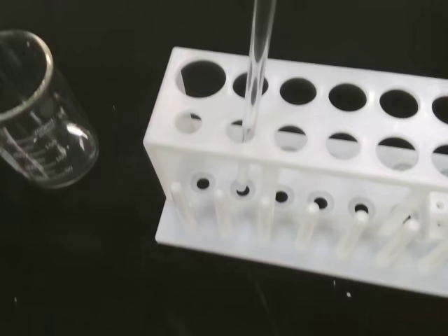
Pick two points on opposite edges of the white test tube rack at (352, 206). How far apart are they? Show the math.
Actual span ≈ 13.3 cm
Edges: (289, 267), (314, 64)
Apparent span = √((314 − 289)² + (267 − 64)²) = 205 px
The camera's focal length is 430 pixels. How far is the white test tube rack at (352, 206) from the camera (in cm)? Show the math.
Depth = focal length × actual span / apparent span = 430 × 13.3 / 205 = 27.9 cm
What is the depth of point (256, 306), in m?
0.28
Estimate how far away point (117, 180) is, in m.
0.33
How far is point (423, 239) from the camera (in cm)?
28.9
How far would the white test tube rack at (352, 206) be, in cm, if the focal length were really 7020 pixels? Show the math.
Depth = focal length × actual span / apparent span = 7020 × 13.3 / 205 = 455.4 cm
